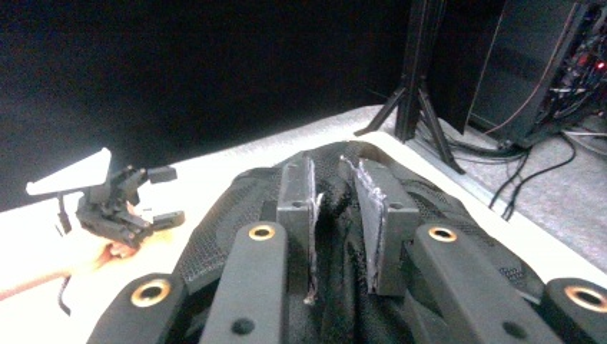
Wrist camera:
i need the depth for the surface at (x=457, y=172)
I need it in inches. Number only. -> 56.4
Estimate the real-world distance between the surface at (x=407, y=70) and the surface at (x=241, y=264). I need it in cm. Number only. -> 154.8
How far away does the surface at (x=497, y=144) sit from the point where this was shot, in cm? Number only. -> 155.5
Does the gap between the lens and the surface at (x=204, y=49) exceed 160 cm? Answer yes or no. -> no
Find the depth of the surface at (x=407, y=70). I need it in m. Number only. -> 1.442
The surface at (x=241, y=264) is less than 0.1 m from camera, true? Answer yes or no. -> yes
